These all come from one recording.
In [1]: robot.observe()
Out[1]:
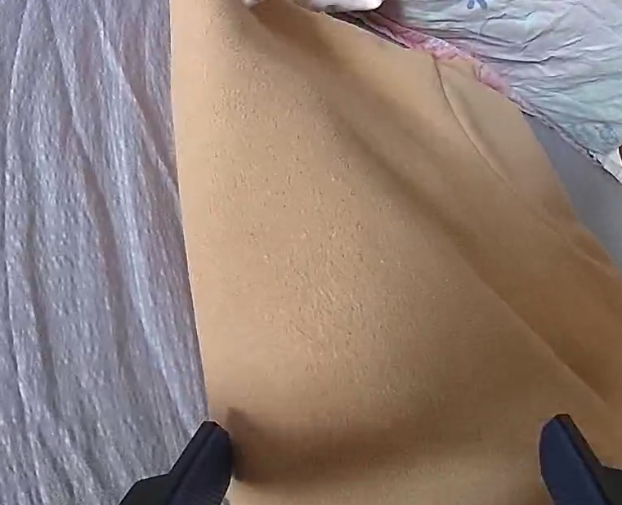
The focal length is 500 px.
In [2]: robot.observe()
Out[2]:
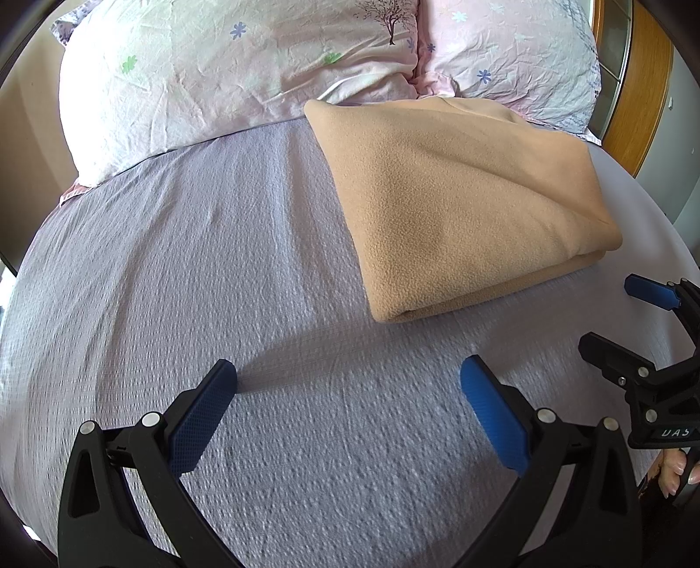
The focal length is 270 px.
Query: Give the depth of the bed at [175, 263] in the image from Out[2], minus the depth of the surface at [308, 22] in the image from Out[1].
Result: -79 millimetres
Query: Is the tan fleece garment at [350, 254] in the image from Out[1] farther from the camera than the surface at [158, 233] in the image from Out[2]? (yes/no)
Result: No
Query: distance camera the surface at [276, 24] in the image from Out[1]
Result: 217 millimetres
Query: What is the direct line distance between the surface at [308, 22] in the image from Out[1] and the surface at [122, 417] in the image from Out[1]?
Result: 196 millimetres
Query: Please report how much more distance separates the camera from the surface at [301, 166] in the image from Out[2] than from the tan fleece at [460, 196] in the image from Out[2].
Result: 90 millimetres
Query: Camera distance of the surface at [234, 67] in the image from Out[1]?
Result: 161 millimetres
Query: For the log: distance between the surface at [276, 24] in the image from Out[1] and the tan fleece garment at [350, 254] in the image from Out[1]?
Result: 130 millimetres
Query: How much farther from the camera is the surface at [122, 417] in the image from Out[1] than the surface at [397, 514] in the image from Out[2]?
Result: 49 millimetres
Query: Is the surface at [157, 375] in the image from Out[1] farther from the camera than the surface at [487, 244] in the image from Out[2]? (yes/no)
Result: Yes
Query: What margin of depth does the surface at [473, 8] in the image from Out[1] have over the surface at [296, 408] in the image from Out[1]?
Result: 159 millimetres
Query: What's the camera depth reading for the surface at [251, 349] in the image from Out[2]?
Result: 121 millimetres
